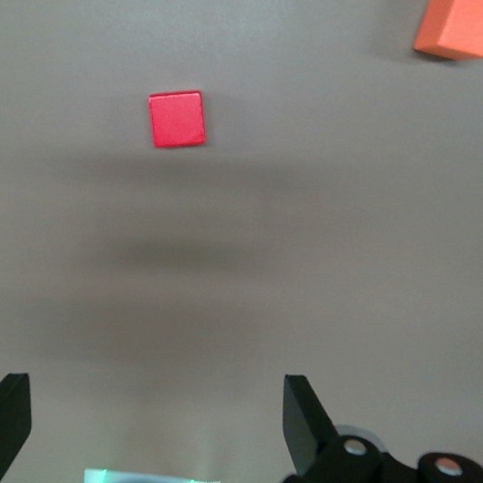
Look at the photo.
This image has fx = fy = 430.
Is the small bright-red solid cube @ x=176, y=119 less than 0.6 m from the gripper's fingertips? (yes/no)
Yes
